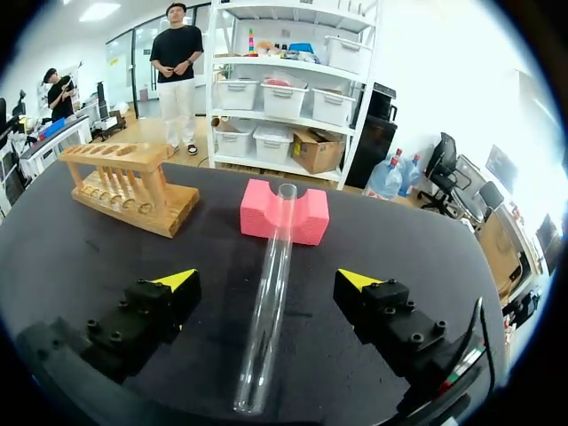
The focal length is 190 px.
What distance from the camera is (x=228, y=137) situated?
139.6 centimetres

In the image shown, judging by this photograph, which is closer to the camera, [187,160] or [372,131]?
[372,131]

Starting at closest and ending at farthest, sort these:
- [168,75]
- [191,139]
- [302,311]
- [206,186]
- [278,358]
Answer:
[278,358], [302,311], [206,186], [168,75], [191,139]

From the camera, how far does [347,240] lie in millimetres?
192

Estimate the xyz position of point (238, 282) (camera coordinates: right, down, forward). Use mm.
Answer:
(-28, 63, 145)

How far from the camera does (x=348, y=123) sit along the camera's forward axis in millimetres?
1259

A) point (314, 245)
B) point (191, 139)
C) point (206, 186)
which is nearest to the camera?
point (314, 245)

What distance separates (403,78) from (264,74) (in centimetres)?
132.1

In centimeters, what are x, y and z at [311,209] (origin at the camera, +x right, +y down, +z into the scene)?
(3.5, 0.3, 16.3)

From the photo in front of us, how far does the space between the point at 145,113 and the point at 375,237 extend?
191.68 inches

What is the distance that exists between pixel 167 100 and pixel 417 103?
2.45m

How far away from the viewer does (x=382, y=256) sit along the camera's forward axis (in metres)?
0.18

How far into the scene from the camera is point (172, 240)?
0.17 m

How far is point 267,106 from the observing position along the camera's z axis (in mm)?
1120

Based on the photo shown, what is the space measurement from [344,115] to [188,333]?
1.37 m

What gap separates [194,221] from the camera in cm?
18.9

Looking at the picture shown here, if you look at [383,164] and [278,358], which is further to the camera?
[383,164]

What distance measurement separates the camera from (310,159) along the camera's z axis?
1393mm

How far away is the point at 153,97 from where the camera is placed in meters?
3.30

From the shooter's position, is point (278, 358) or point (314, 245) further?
point (314, 245)

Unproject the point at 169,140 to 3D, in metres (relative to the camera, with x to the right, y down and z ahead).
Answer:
(-1.183, -0.754, 1.819)

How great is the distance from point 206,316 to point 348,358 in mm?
115

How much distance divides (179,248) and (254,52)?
165.1 centimetres
